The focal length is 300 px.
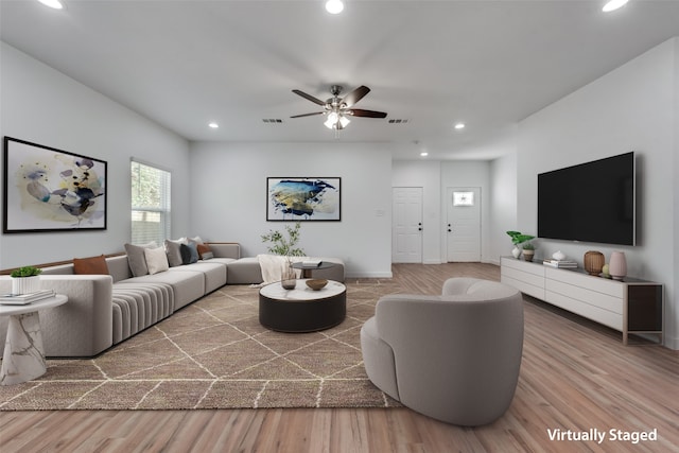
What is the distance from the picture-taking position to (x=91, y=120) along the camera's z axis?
12.3 feet

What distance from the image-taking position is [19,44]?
9.11ft

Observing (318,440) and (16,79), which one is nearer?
(318,440)

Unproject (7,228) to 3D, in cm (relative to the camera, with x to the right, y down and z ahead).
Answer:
(-309, 2, 279)

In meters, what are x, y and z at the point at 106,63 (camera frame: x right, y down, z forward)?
(-2.41, -1.69, 3.11)

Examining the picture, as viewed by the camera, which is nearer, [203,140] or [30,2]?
[30,2]

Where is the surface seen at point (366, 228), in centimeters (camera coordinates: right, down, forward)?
(56, 4, 617)

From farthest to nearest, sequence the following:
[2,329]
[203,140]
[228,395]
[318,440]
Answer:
1. [203,140]
2. [2,329]
3. [228,395]
4. [318,440]

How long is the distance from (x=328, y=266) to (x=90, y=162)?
3.28 metres

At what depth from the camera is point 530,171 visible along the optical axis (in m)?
4.64

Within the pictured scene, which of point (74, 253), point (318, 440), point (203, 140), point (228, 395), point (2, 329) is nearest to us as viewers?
point (318, 440)

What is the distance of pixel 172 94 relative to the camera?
3898 mm

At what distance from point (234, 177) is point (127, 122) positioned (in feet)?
6.89

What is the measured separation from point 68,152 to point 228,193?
9.54ft

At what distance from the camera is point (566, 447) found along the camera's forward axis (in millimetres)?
1524

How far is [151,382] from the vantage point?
2.12m

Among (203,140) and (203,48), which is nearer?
(203,48)

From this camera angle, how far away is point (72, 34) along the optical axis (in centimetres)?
263

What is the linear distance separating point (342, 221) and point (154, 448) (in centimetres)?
490

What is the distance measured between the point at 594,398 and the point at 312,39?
3458 mm

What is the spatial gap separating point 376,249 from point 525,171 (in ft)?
9.66

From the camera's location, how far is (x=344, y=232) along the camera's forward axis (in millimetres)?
6156

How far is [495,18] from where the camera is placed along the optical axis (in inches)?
94.1
